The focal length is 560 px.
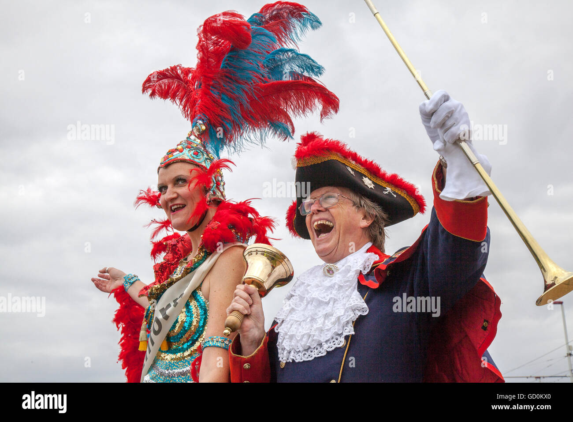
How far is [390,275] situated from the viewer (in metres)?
3.07

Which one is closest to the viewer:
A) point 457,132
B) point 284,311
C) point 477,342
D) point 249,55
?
point 457,132

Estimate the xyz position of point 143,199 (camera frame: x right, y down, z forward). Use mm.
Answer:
(-1144, -90, 4488)

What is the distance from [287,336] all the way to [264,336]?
0.17 m

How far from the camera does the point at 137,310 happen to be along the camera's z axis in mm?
4477

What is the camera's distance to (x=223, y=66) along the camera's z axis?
408 cm

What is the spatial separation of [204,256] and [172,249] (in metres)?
0.71

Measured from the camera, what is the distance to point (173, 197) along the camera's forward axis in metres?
3.93

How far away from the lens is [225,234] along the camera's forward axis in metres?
3.72

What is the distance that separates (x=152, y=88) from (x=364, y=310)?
267 centimetres

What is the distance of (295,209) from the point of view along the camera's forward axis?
3906 mm

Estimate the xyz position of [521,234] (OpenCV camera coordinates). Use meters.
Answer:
(0.89, 0.09, 2.12)

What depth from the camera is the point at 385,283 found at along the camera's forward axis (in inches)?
121

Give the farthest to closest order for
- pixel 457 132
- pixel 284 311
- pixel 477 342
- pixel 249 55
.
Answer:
pixel 249 55 → pixel 284 311 → pixel 477 342 → pixel 457 132

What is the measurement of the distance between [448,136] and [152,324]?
2.36 metres

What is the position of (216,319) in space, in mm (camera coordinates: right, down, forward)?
(-435, 669, 3471)

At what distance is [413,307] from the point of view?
114 inches

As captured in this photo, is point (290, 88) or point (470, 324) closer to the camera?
point (470, 324)

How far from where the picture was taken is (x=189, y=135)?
13.7 ft

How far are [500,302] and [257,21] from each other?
8.78ft
